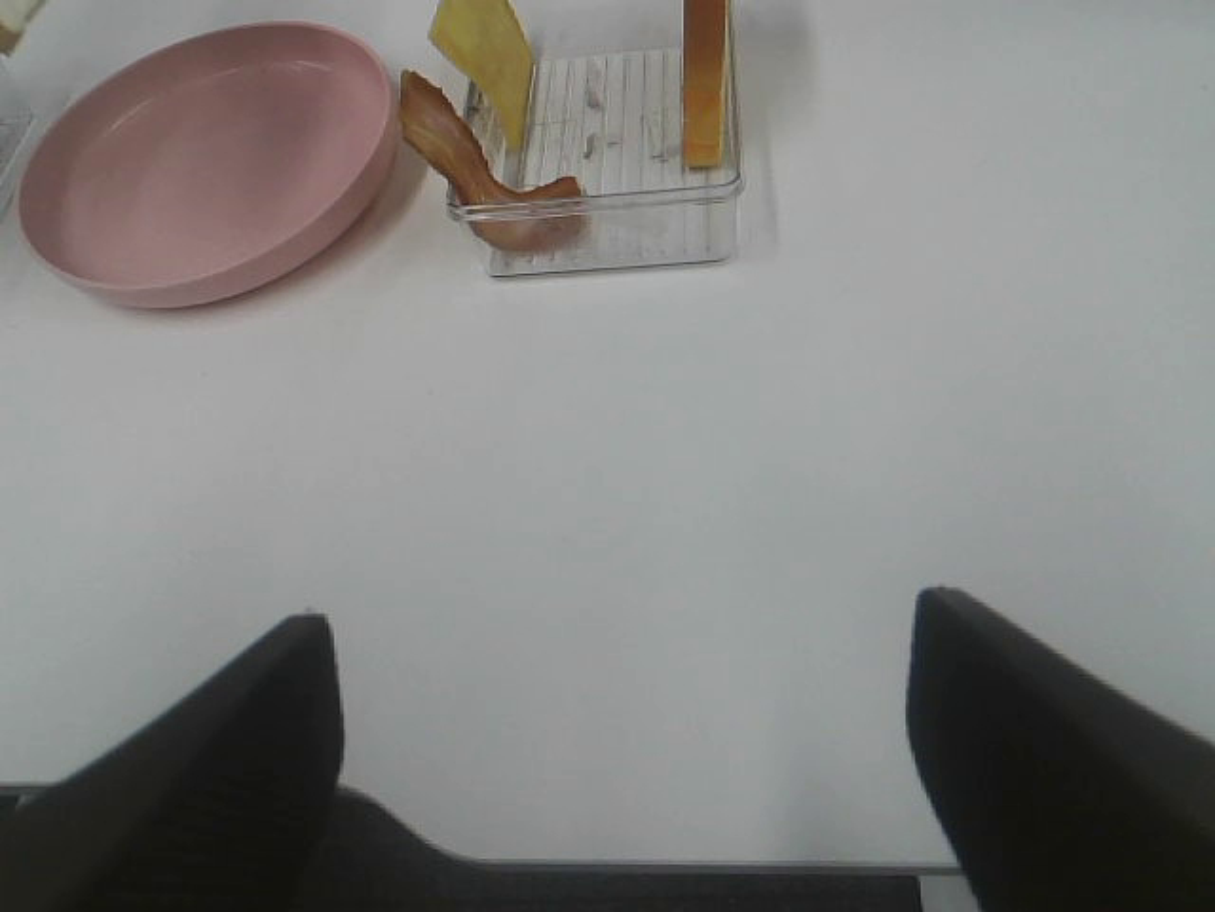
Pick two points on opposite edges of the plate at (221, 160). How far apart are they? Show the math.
Physical span ≈ 20.0 cm
Edge pixels: (37, 254), (389, 78)
Span in the image = sqrt((389 - 37)^2 + (254 - 78)^2) = 394 px
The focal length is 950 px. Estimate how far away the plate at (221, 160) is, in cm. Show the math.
Distance from the camera = focal length * physical span / span in the image = 950 * 20.0 / 394 = 48.2 cm
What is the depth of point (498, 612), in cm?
36.0
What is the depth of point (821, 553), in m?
0.356
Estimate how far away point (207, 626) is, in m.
0.374
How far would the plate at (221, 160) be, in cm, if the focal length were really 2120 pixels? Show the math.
Distance from the camera = focal length * physical span / span in the image = 2120 * 20.0 / 394 = 107.6 cm
